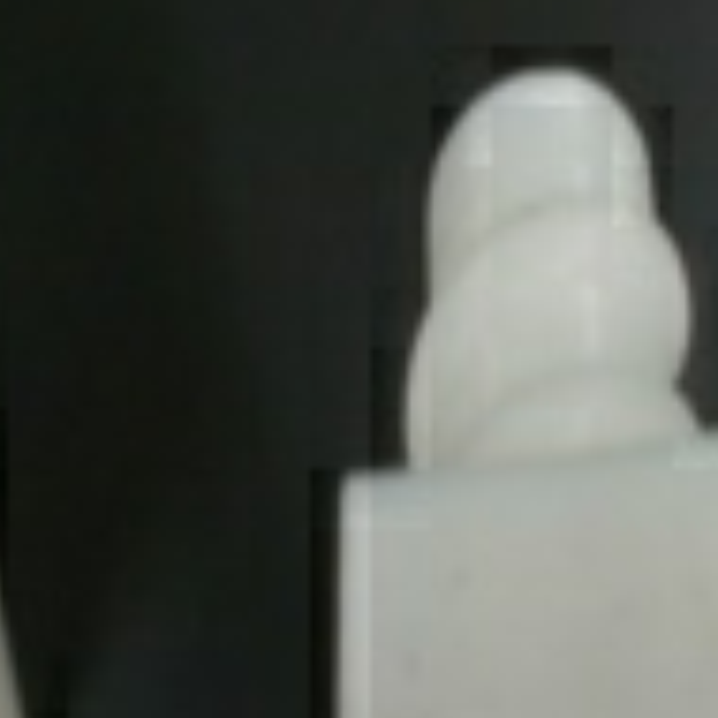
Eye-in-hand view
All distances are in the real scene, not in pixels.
The distance separating pixel <11, 585> and pixel <238, 525> is roughly 2.9 cm.
The straight-line distance between pixel <56, 600> and pixel <389, 154> is 5.4 cm.
Pixel <238, 525> lies at roughly 15.9 cm from the camera.
